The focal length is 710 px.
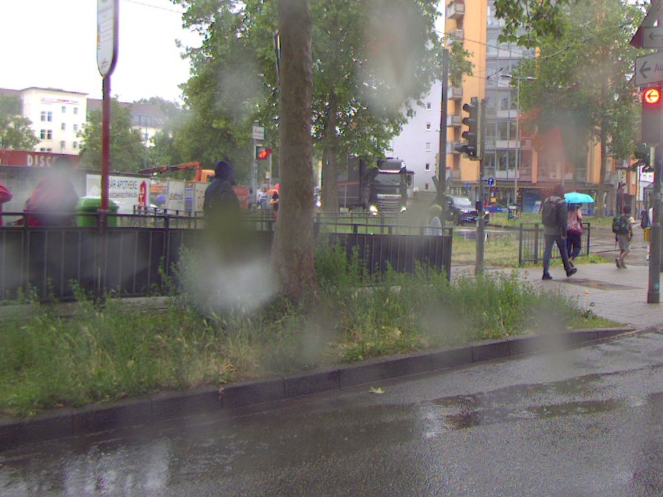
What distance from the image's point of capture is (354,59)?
3064cm

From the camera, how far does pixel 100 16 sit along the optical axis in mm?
7345

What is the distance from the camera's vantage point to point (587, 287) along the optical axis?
11.6 m

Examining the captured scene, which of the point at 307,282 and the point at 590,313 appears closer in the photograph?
the point at 307,282

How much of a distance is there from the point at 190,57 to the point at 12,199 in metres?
20.1

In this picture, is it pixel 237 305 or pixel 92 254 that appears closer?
pixel 237 305

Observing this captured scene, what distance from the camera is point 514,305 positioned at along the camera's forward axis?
27.4 feet

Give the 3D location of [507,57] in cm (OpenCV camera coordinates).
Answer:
(1666, -1733, 6477)

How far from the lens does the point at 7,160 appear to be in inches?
790

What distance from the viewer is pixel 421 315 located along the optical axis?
769 centimetres

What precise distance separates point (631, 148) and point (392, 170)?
35.6 meters

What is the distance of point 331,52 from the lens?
25808 mm

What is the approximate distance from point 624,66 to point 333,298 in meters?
6.30

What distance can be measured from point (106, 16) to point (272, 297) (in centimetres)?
324

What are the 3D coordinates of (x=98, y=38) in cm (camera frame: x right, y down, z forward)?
(-242, -212, 748)

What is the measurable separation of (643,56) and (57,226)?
8.44 metres

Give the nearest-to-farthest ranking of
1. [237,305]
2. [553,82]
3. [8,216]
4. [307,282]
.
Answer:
[237,305], [307,282], [8,216], [553,82]

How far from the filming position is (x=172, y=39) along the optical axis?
1039 inches

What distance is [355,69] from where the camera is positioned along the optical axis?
2743cm

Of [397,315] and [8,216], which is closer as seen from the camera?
[397,315]

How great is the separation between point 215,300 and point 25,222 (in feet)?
6.87

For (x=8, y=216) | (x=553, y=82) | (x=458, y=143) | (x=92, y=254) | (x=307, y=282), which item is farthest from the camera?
(x=553, y=82)

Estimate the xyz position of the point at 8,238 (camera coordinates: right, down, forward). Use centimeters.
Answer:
(-308, -11, 704)
